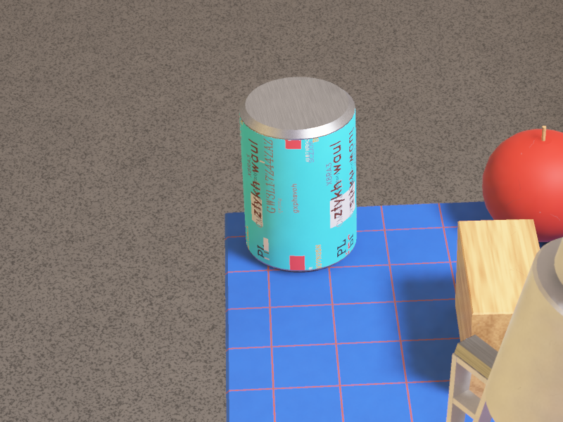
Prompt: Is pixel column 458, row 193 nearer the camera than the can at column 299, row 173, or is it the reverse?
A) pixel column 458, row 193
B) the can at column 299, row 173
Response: B)

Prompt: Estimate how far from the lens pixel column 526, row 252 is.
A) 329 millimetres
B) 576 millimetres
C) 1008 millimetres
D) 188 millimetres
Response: C)

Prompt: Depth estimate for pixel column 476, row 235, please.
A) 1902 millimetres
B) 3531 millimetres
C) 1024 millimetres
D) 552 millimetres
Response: C)

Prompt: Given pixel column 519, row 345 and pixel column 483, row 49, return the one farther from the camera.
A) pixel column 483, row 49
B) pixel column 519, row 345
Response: A)

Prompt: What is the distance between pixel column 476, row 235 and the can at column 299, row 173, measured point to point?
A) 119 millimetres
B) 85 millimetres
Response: A)

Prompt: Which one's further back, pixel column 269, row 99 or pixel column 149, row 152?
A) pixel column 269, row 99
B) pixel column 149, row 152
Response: B)

